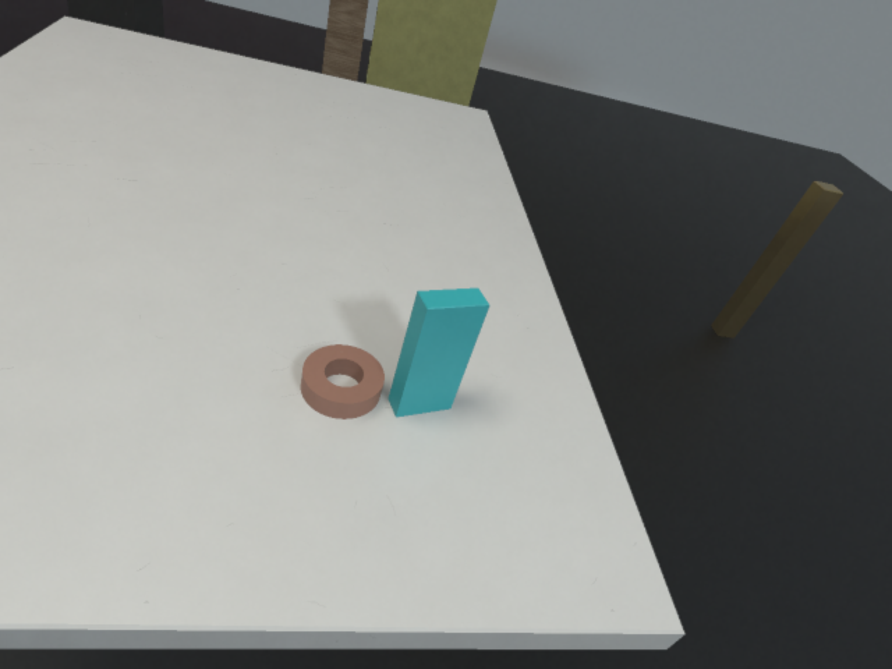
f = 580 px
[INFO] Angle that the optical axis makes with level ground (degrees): 39 degrees
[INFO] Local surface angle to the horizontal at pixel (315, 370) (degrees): 0 degrees
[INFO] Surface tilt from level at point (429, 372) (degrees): 90 degrees
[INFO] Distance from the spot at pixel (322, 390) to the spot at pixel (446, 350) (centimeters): 10 centimetres
